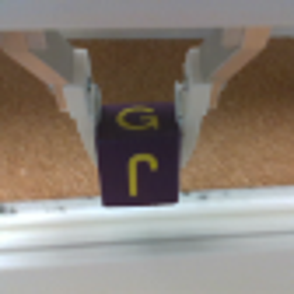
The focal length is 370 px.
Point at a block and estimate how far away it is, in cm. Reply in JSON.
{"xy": [138, 145], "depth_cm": 15.4}
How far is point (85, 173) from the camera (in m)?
0.265
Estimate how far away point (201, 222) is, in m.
0.248
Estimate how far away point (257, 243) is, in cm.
23.6
